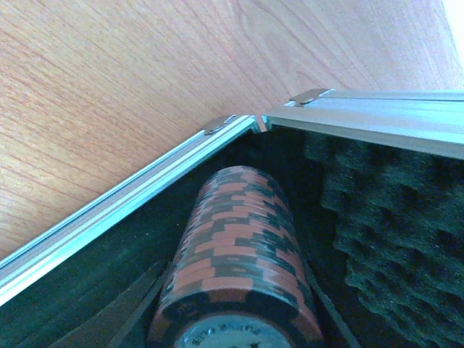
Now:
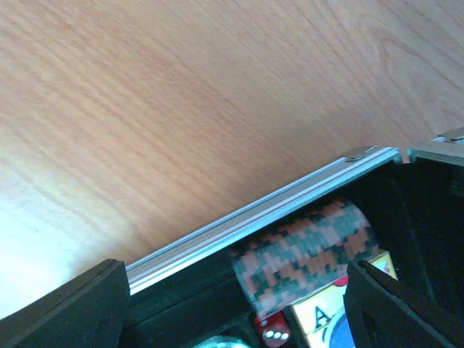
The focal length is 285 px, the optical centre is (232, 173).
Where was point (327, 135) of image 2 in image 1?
[186, 101]
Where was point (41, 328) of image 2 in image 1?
on the gripper
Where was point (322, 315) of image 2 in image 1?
hidden
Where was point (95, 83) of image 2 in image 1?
out of view
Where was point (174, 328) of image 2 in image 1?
out of view
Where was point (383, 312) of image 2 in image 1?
on the gripper
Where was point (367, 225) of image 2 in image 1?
moved
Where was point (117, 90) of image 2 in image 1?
out of view
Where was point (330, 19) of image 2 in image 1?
out of view
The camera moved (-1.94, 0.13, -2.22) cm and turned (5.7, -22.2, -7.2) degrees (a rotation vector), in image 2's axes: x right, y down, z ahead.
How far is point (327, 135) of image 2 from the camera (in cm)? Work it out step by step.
Same point in image 1: (186, 101)
Lens distortion: small
Corrected for the turn = (186, 101) rotated by (-5.7, 22.2, 7.2) degrees = (305, 132)
Shift in x = 305 - 327 = -22 px
Pixels from centre = 305 - 232 = 73 px
Depth = (focal length × move right - pixels from centre × move ahead) / shift = (285 × (-1.94) - 73 × (-2.22)) / (-22) = (-552.9 - (-162.06)) / (-22) = -390.84 / (-22) = 17.8 cm
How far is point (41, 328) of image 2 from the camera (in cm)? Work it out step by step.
Same point in image 1: it moves with the camera, so can't triangulate
Depth ≈ 5.4 cm
